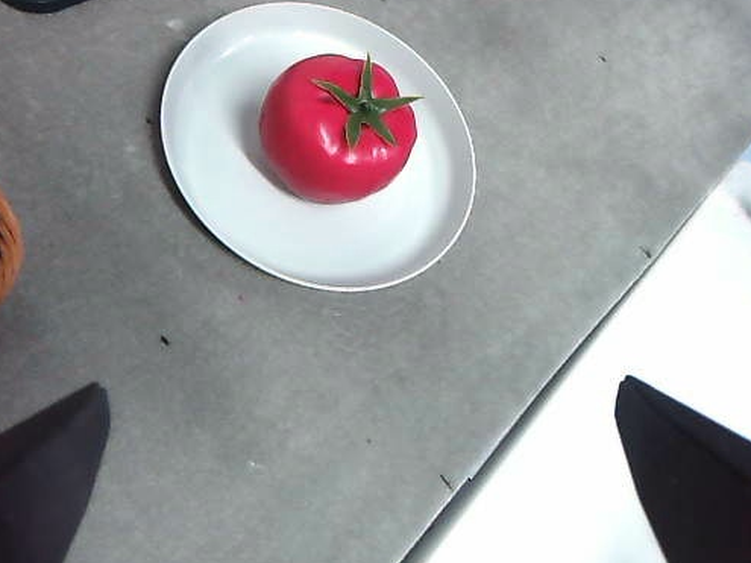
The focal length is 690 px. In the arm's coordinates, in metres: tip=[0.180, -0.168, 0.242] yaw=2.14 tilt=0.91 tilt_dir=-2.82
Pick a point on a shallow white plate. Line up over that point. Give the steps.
Shallow white plate: at (372, 243)
Spot straight below the gripper: (218, 536)
Gap right in the picture ~ 0.071 m
Gap up in the picture ~ 0.154 m
Picture right, in the arm's axes = (cos(yaw), sin(yaw)) = (cos(2.14), sin(2.14)) = (-0.539, 0.842)
Picture up, in the arm's axes = (-sin(yaw), cos(yaw)) = (-0.842, -0.539)
Move = gap right * picture right + gap up * picture up = 0.071 * (-0.539, 0.842) + 0.154 * (-0.842, -0.539) = (-0.168, -0.023) m
New position = tip + move = (0.180, -0.168) + (-0.168, -0.023) = (0.012, -0.191) m
Distance to move = sqrt((-0.168)**2 + (-0.023)**2) = 0.170 m
Lined up to begin with (within 0.02 m)? 0.170 >= 0.02, so no
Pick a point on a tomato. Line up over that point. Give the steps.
Tomato: at (339, 132)
Spot straight below the gripper: (218, 536)
Gap right in the picture ~ 0.034 m
Gap up in the picture ~ 0.180 m
Picture right, in the arm's axes = (cos(yaw), sin(yaw)) = (cos(2.14), sin(2.14)) = (-0.539, 0.842)
Picture up, in the arm's axes = (-sin(yaw), cos(yaw)) = (-0.842, -0.539)
Move = gap right * picture right + gap up * picture up = 0.034 * (-0.539, 0.842) + 0.180 * (-0.842, -0.539) = (-0.170, -0.068) m
New position = tip + move = (0.180, -0.168) + (-0.170, -0.068) = (0.010, -0.236) m
Distance to move = sqrt((-0.170)**2 + (-0.068)**2) = 0.183 m
Lined up to begin with (within 0.02 m)? 0.183 >= 0.02, so no
